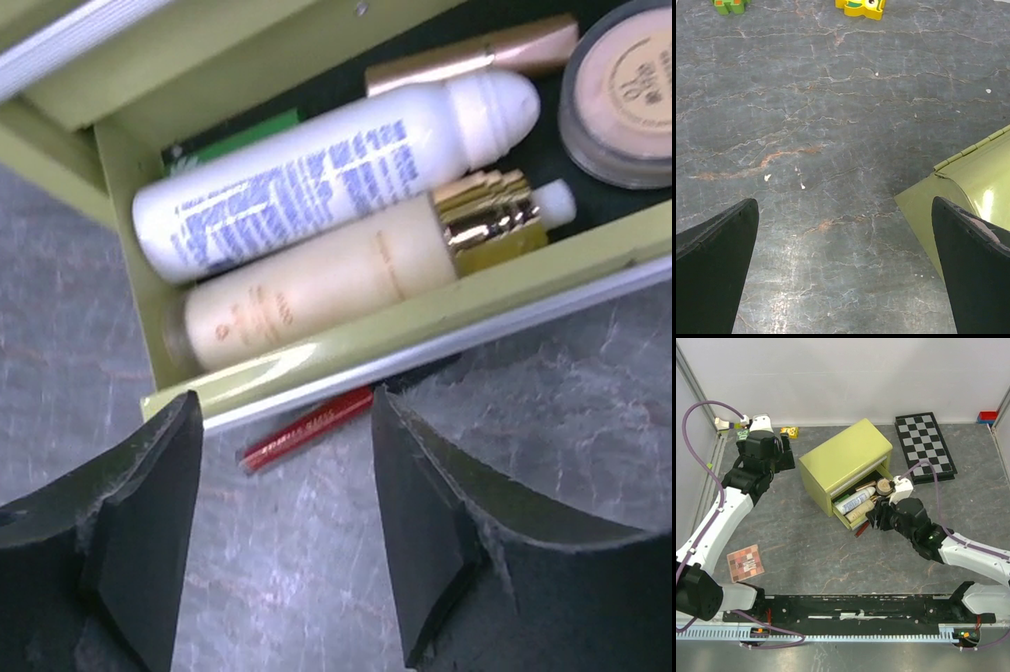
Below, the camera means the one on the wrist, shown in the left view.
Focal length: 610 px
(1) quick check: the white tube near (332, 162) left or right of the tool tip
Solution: right
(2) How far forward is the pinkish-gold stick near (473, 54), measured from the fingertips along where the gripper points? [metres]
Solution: 0.147 metres
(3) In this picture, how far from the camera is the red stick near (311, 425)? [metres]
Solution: 0.253 metres
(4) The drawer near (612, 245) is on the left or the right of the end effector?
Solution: right
